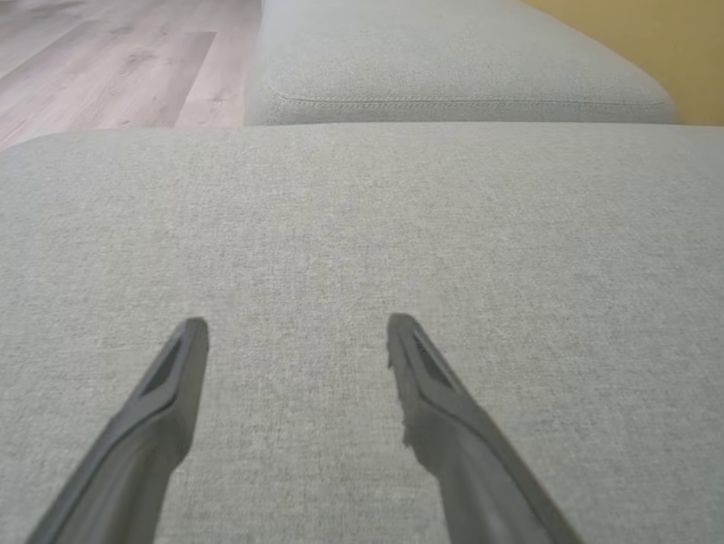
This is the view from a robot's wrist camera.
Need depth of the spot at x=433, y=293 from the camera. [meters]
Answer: 0.219 m
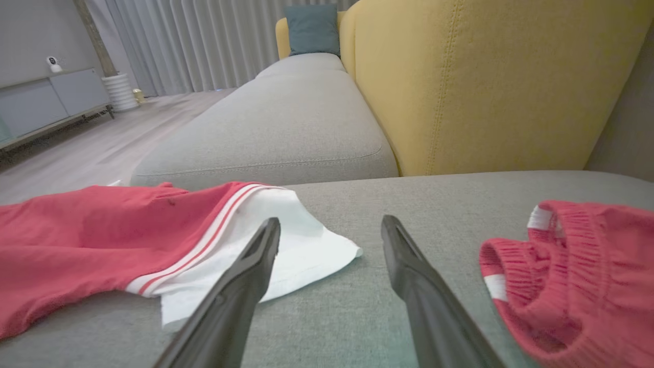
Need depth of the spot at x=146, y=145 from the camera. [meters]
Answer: 1.680 m
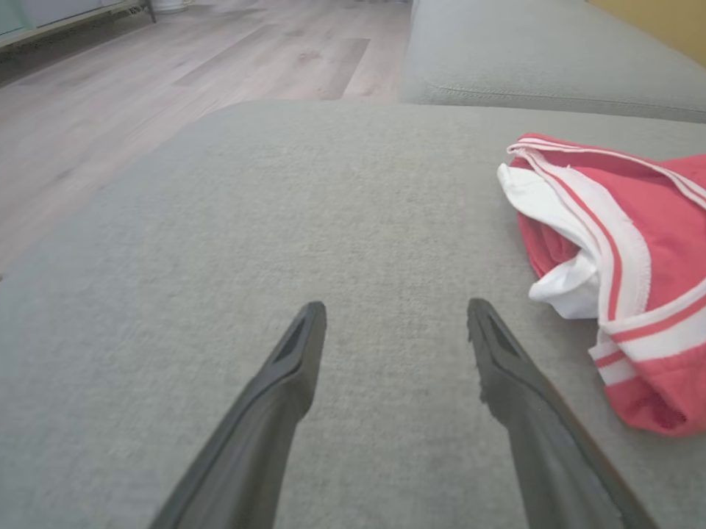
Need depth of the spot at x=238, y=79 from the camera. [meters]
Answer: 1.600 m
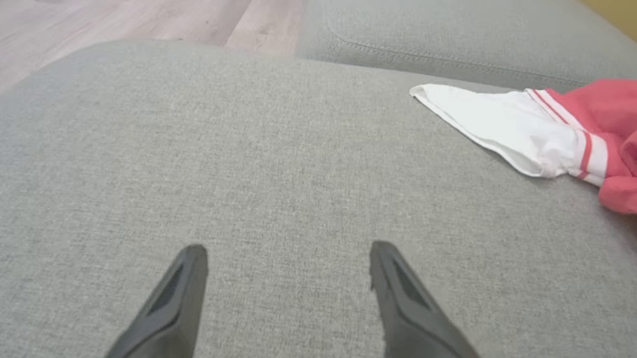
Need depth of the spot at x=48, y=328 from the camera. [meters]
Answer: 0.145 m
